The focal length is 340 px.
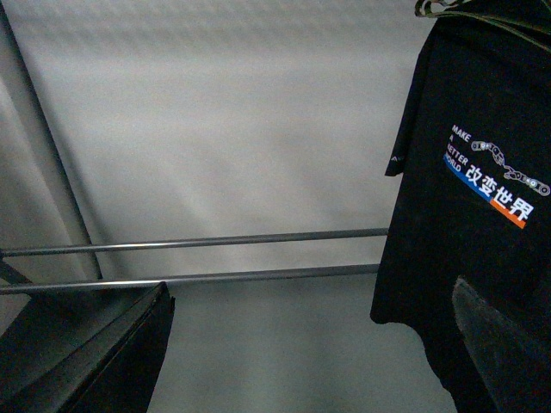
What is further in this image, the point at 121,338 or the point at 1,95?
the point at 1,95

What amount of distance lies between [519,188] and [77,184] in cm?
139.3

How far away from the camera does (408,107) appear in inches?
27.62

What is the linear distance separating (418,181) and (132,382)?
2.533 ft

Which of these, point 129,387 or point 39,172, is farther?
point 39,172

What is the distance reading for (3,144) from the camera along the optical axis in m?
1.123

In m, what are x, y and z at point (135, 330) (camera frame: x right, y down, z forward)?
(-0.033, 0.028, 0.079)

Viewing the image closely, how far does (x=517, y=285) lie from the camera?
56.4 centimetres

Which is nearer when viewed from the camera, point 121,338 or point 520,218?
point 121,338

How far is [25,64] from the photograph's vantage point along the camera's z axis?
3.591 feet

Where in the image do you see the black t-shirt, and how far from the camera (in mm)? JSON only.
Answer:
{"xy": [482, 215], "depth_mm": 623}

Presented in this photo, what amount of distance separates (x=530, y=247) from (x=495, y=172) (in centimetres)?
13.4

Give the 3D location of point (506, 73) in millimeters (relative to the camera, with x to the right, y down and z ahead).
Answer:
(357, -212, 524)

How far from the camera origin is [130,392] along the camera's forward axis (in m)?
0.078

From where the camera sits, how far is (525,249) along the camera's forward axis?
1.784 ft

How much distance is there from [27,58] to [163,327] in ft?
4.460

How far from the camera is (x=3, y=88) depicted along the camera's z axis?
3.375ft

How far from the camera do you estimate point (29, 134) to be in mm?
1124
